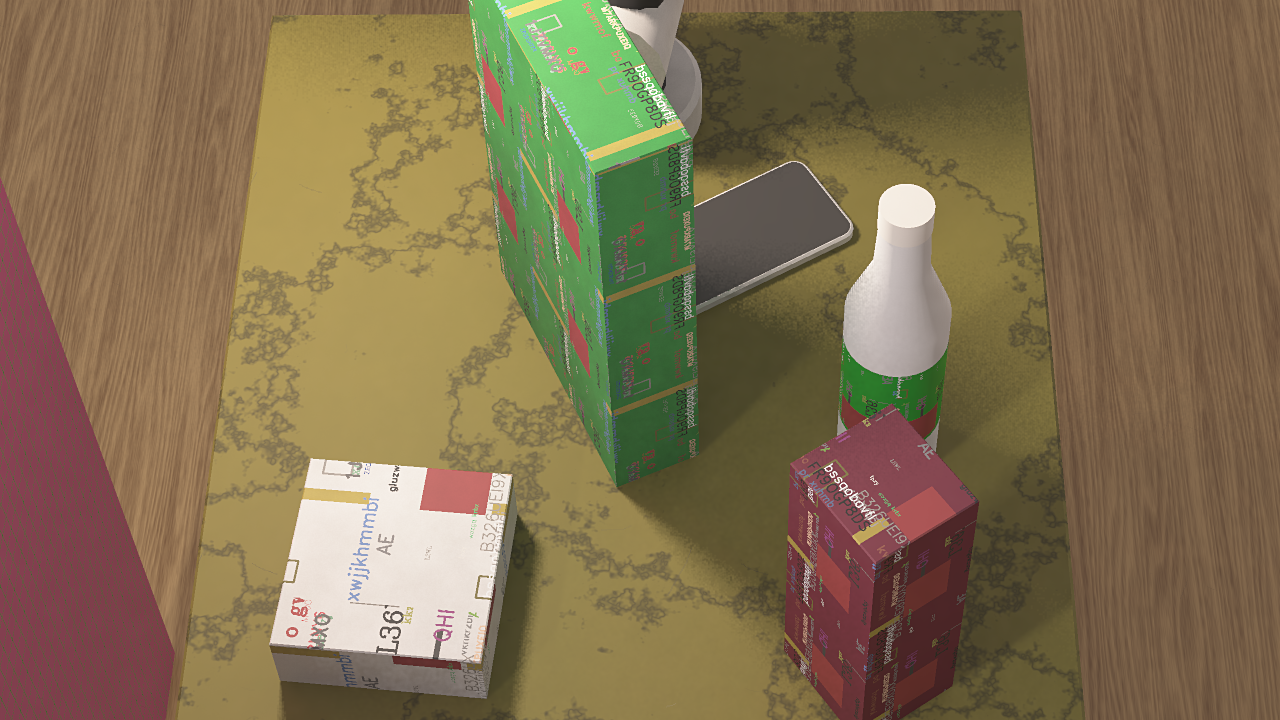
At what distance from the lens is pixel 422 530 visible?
1.477 m

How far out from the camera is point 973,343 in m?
1.595

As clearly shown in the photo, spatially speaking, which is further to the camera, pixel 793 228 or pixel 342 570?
pixel 793 228

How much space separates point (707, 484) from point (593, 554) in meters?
0.083

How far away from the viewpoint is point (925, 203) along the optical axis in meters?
1.365

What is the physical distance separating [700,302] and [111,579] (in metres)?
0.879

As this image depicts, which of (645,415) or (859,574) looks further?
(645,415)

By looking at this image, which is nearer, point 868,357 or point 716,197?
point 868,357

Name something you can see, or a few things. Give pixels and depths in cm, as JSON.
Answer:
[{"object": "phone", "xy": [763, 231], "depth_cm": 164.0}, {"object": "box", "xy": [395, 578], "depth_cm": 145.9}]

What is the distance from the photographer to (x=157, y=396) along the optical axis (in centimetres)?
272.8

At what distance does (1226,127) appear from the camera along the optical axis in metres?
2.898

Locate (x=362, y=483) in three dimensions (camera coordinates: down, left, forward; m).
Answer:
(0.072, 0.162, 1.497)

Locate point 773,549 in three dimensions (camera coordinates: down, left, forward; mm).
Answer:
(112, -79, 1513)

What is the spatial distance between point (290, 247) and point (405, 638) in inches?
12.98

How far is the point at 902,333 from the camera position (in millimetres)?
1416

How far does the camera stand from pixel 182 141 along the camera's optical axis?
9.622 ft

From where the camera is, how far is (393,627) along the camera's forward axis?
1440mm

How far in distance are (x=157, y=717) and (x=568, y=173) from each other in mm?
1273
